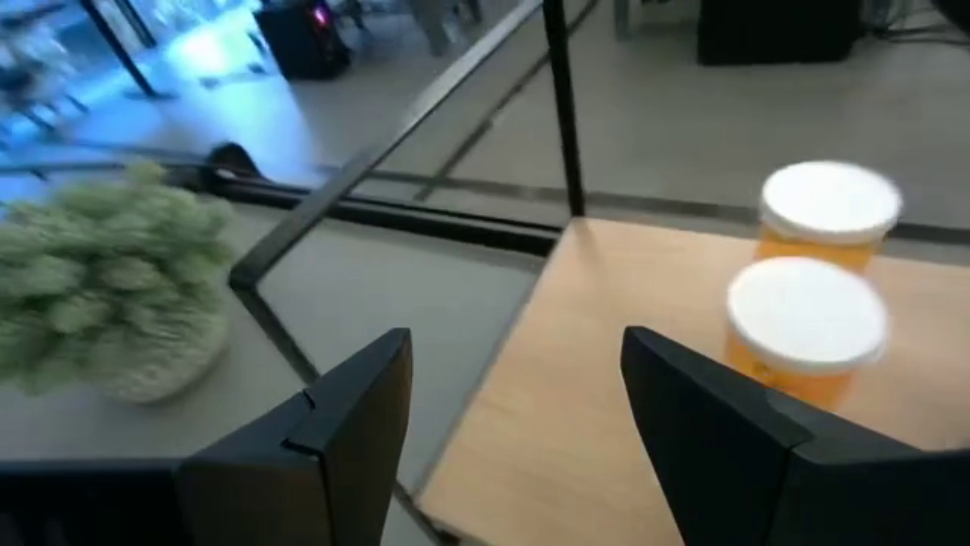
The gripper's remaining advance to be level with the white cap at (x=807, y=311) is 4.5 cm.
